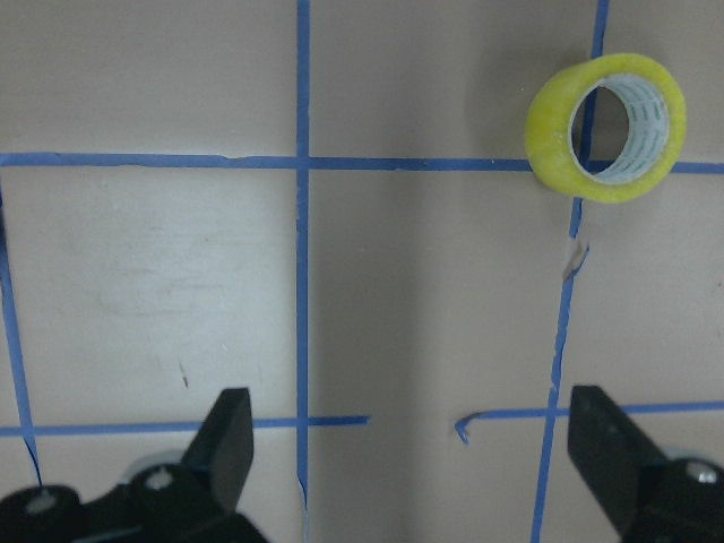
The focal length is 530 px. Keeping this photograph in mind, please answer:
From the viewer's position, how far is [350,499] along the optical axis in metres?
0.513

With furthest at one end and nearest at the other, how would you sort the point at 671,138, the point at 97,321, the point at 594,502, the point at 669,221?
the point at 594,502, the point at 669,221, the point at 97,321, the point at 671,138

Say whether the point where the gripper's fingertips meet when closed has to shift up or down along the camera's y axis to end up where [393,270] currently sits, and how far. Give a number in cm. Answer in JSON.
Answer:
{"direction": "up", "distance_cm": 3.7}

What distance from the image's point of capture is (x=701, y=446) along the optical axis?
1.781 ft

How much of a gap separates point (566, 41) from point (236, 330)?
1.195 ft

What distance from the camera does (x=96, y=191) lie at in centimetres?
41.8

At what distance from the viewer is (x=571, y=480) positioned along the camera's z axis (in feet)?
1.758

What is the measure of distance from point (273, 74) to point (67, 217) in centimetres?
19.9

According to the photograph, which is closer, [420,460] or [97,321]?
[97,321]

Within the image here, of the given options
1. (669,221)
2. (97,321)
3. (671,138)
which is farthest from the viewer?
(669,221)

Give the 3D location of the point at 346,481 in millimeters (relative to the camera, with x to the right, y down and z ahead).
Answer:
(-24, 203, 508)

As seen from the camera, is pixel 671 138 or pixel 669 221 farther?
pixel 669 221

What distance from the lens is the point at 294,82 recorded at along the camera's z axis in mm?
413

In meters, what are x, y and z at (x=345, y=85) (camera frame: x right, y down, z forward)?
(-0.020, -0.145, 0.417)

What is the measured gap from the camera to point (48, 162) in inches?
16.07

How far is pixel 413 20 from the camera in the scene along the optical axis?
41.1 centimetres

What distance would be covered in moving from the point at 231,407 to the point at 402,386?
37.1cm

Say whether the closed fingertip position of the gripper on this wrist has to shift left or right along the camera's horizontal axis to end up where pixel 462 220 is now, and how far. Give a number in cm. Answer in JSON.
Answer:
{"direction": "right", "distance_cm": 6.6}

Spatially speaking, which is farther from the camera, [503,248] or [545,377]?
[545,377]

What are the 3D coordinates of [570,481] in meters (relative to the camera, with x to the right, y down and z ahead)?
(0.202, 0.215, 0.536)

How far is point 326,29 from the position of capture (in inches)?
15.98

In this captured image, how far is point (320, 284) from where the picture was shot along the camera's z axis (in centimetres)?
45.6

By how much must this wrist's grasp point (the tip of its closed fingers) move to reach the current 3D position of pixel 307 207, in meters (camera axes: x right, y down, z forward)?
(-0.065, -0.090, 0.279)

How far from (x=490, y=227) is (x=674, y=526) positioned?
15.44 inches

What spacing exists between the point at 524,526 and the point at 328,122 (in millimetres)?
444

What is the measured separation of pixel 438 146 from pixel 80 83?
0.917ft

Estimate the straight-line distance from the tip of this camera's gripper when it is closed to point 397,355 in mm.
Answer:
324
